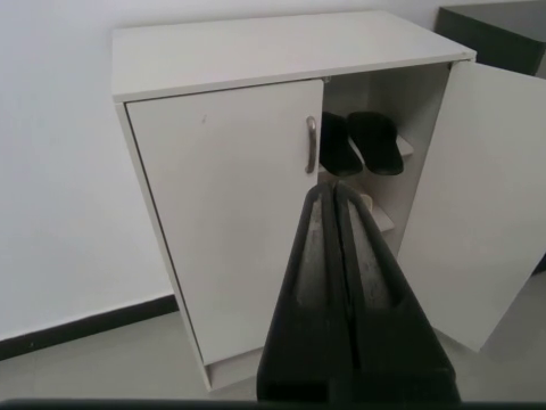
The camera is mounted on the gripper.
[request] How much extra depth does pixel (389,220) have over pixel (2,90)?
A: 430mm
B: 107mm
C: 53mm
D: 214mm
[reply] D
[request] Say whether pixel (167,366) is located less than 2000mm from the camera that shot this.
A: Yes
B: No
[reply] A
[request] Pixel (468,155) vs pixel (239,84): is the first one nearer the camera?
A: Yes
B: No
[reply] B
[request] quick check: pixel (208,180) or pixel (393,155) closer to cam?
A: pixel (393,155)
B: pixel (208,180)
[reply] B
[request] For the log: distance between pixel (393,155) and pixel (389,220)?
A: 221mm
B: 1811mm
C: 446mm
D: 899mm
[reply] A
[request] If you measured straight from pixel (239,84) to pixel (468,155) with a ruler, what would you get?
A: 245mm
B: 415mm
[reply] B
